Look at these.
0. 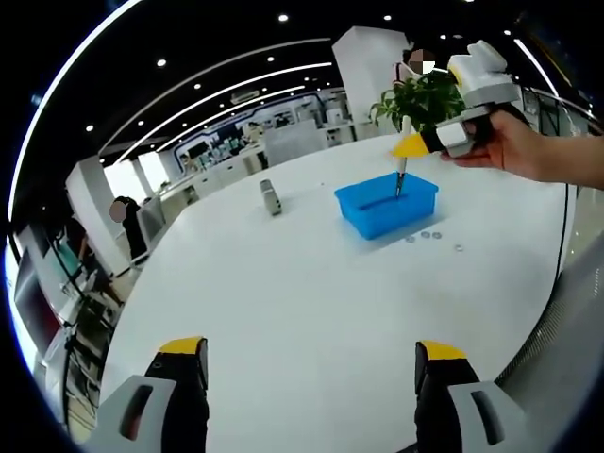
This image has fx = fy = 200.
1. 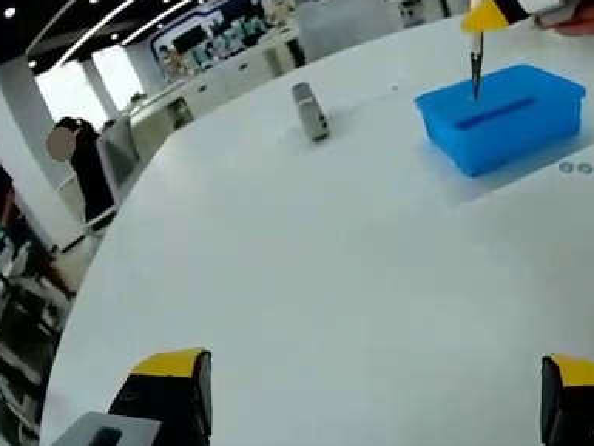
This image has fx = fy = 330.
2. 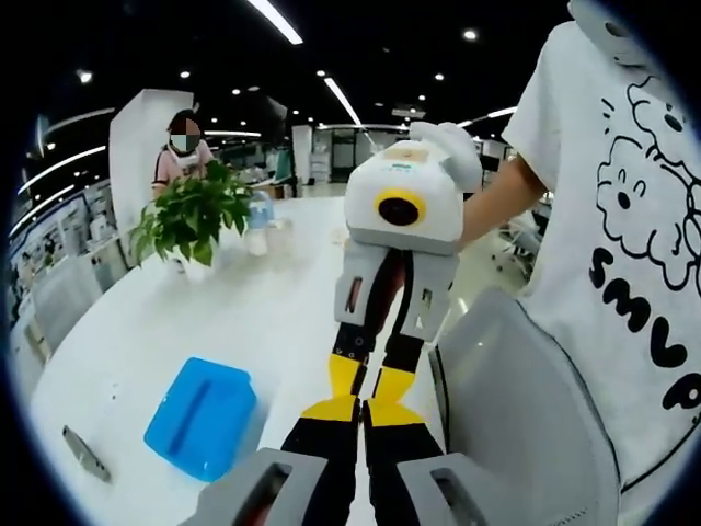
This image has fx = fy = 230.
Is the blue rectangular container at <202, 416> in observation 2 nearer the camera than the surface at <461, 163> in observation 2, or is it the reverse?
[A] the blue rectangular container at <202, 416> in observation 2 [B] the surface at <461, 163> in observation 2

B

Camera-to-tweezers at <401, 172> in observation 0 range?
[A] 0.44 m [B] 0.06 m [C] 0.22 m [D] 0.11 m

C

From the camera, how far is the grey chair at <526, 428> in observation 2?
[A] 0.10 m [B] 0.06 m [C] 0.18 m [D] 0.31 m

C

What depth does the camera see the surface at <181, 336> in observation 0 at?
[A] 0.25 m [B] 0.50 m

A

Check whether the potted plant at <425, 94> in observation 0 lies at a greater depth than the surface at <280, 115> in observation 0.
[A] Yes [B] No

B

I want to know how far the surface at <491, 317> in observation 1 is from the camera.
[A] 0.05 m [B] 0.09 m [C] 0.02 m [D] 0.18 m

D

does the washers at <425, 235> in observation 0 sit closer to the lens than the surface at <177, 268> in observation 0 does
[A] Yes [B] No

A

